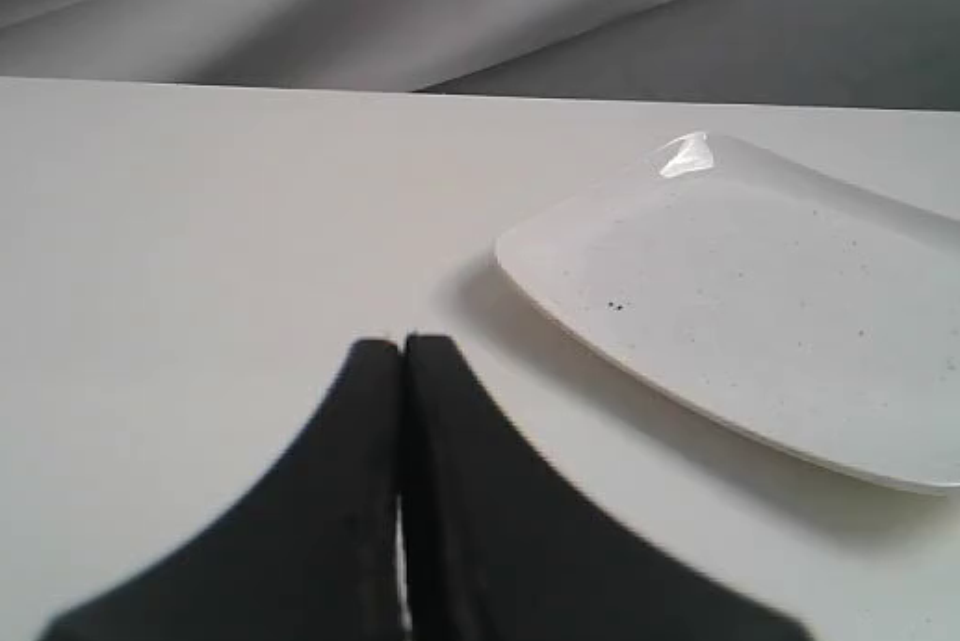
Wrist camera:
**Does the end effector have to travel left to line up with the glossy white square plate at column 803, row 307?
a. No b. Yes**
a

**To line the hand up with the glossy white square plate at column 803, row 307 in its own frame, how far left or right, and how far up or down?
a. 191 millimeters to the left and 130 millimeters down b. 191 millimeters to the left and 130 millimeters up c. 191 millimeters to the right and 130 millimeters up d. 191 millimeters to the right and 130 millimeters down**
d

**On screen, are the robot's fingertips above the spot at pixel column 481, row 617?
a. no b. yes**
b

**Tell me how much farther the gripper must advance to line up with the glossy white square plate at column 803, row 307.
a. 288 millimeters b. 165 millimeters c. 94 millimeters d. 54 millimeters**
a

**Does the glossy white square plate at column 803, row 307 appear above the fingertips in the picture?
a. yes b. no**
a

